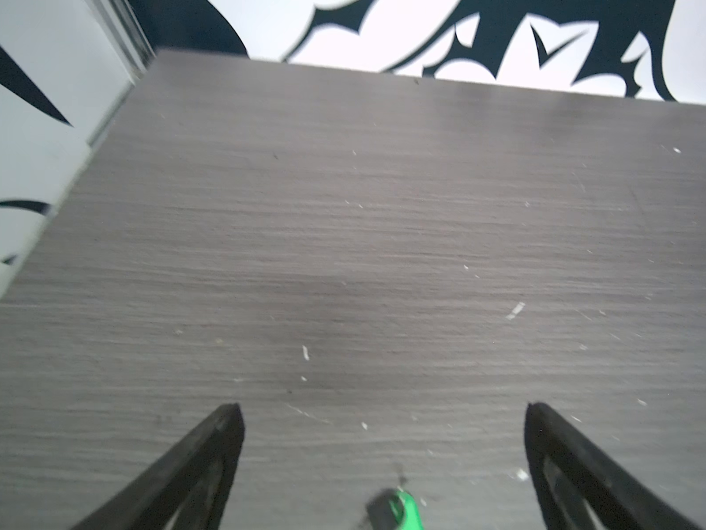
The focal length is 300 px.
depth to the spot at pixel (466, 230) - 30 cm
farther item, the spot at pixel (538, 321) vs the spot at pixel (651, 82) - The spot at pixel (651, 82)
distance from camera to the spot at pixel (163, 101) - 38 cm
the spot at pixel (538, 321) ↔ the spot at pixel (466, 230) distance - 10 cm
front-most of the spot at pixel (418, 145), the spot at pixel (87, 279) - The spot at pixel (87, 279)
